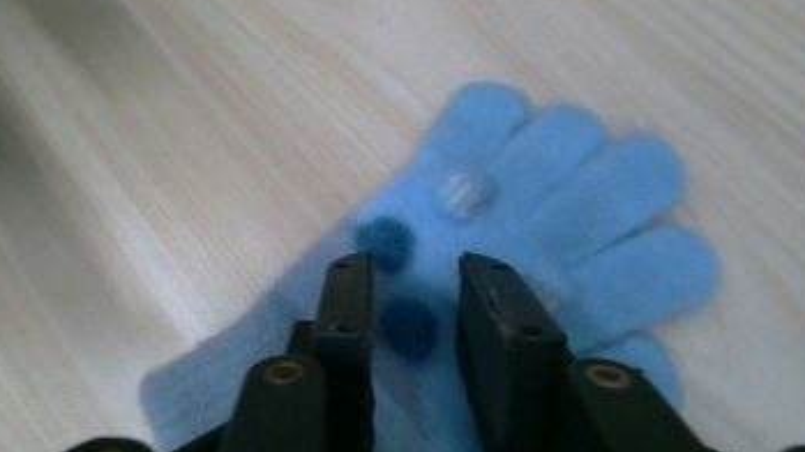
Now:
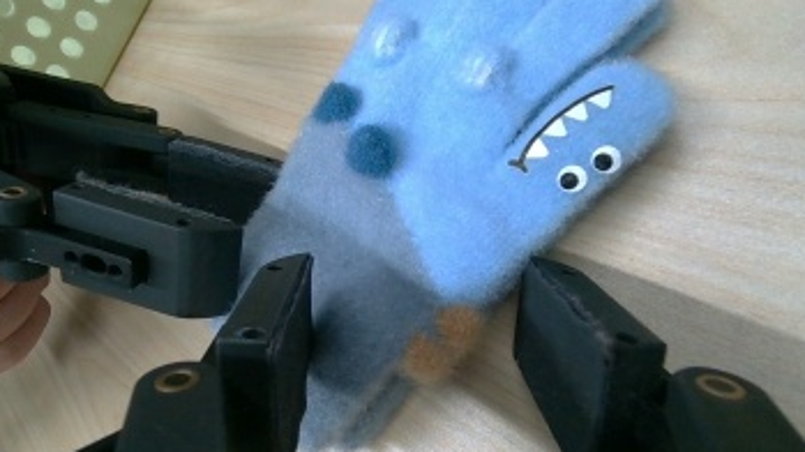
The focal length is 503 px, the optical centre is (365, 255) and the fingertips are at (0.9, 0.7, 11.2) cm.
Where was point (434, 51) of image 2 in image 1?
[504, 232]
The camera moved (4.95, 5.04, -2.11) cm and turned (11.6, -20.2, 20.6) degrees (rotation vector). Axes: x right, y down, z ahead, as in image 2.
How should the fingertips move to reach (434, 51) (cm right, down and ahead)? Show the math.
Match in image 1: (504, 232)
Lens distortion: small
Without the rotation = (504, 232) rotated by (-11.6, 20.2, -20.6) degrees = (720, 246)
Shift in x = 720 - 434 = 286 px
Pixels from centre = 720 - 365 = 355 px
Depth = (focal length · move right - pixels from centre · move ahead) / shift = (503 · 4.95 - 355 · (-2.11)) / 286 = (2489.85 - (-749.05)) / 286 = 3238.9 / 286 = 11.3 cm
Right of the camera = (x - centre x) · depth / focal length = (434 - 365) · 11.3 / 503 = 1.6 cm
Down from the camera = (y - centre y) · depth / focal length = (51 - 255) · 11.3 / 503 = -4.6 cm
From the fingertips = (right, down, depth) - fingertips = (1.6, -4.6, 11.3) - (0.9, 0.7, 11.2) = (0.7, -5.3, 0.1) cm
Between the fingers? no
